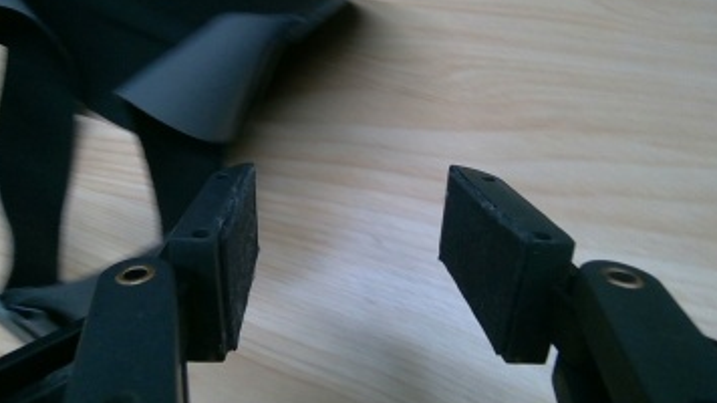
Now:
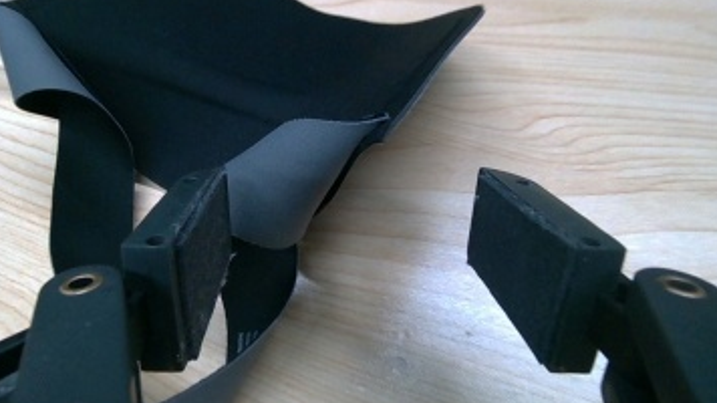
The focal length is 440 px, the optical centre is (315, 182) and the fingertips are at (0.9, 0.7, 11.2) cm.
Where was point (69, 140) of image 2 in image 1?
[15, 66]
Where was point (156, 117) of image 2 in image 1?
[100, 56]
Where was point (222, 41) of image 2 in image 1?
out of view
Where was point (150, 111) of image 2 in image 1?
[94, 50]
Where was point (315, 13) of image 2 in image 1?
out of view
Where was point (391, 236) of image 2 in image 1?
[317, 161]
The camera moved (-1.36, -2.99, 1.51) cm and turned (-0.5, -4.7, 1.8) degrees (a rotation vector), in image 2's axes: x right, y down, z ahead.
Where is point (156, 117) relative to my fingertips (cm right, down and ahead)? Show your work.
Same point in image 1: (100, 56)
Lens distortion: small
With the camera's turn undone = (100, 56) rotated by (0.5, 4.7, -1.8) degrees = (139, 62)
Shift in y = 62 − 117 = -55 px
Pixels from centre = 62 − 182 = -120 px
Depth = (focal length × move down − pixels from centre × move ahead) ÷ shift = (440 × (-2.99) − (-120) × 1.51) ÷ (-55) = (-1315.6 − (-181.2)) ÷ (-55) = -1134.4 ÷ (-55) = 20.6 cm
Right of the camera = (x − centre x) × depth ÷ focal length = (156 − 315) × 20.6 ÷ 440 = -7.4 cm
Down from the camera = (y − centre y) × depth ÷ focal length = (117 − 182) × 20.6 ÷ 440 = -3.0 cm
Offset = (right, down, depth) − fingertips = (-7.4, -3.0, 20.6) − (0.9, 0.7, 11.2) = (-8.3, -3.7, 9.4) cm
Would the fingertips close on that exact spot? no
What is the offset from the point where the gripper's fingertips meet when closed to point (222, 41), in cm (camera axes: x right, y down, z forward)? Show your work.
Same point in image 1: out of view, so can't triangulate
Depth by eye ≈ 22.1 cm
Right of the camera = (x − centre x) × depth ÷ focal length = (222 − 315) × 22.1 ÷ 440 = -4.7 cm
Down from the camera = (y − centre y) × depth ÷ focal length = (41 − 182) × 22.1 ÷ 440 = -7.1 cm
Offset = (right, down, depth) − fingertips = (-4.7, -7.1, 22.1) − (0.9, 0.7, 11.2) = (-5.6, -7.8, 10.9) cm
Would the fingertips close on that exact spot? no
